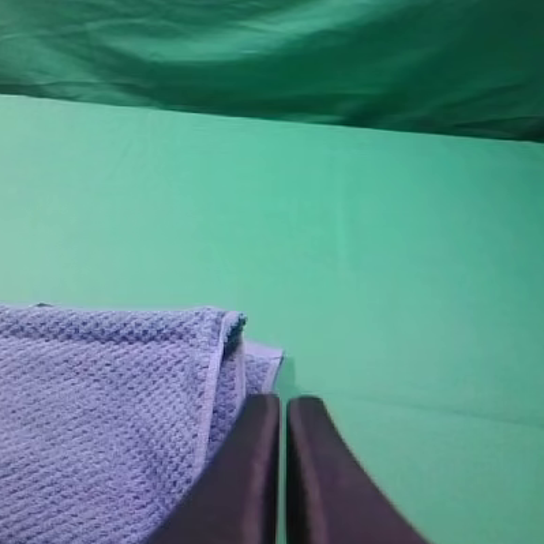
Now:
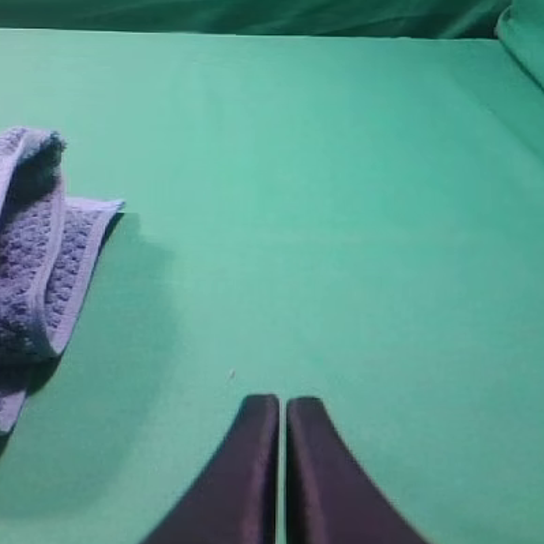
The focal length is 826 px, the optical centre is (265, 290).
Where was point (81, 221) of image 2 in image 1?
[255, 375]
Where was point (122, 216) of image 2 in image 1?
[285, 360]
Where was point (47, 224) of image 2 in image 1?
[233, 387]
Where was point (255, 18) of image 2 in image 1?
[398, 107]
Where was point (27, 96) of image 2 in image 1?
[207, 211]
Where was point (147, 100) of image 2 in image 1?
[304, 222]
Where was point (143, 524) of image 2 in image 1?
out of view
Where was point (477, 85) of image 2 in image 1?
out of view
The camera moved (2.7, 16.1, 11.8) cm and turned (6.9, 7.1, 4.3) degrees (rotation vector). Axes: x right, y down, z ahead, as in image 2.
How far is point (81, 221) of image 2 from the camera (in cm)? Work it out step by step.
Match in image 1: (255, 375)
Lens distortion: small
Without the rotation = (255, 375) rotated by (-6.9, -7.1, -4.3) degrees = (161, 483)
Disparity in y = 483 - 221 = 262 px
Pixels from centre = 483 - 290 = 193 px
Depth = (focal length · move down - pixels from centre · move ahead) / disparity = (826 · 16.1 - 193 · 11.8) / 262 = (13298.6 - 2277.4) / 262 = 11021.2 / 262 = 42.1 cm
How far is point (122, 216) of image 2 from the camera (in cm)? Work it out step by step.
Match in image 1: (285, 360)
Lens distortion: small
Without the rotation = (285, 360) rotated by (-6.9, -7.1, -4.3) degrees = (191, 464)
Disparity in y = 464 - 216 = 248 px
Pixels from centre = 464 - 290 = 174 px
Depth = (focal length · move down - pixels from centre · move ahead) / disparity = (826 · 16.1 - 174 · 11.8) / 248 = (13298.6 - 2053.2) / 248 = 11245.4 / 248 = 45.3 cm
